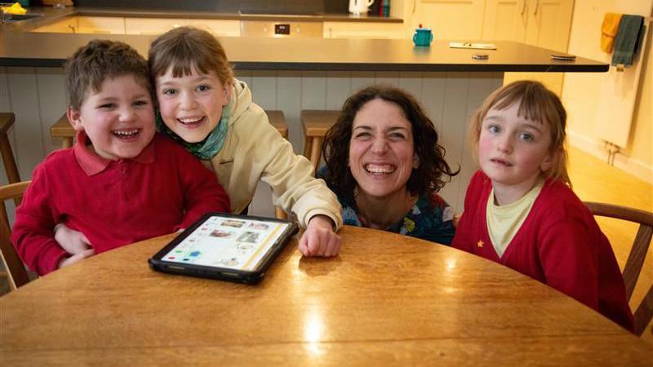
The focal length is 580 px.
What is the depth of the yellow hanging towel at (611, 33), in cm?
423.0
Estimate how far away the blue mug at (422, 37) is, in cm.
321.9
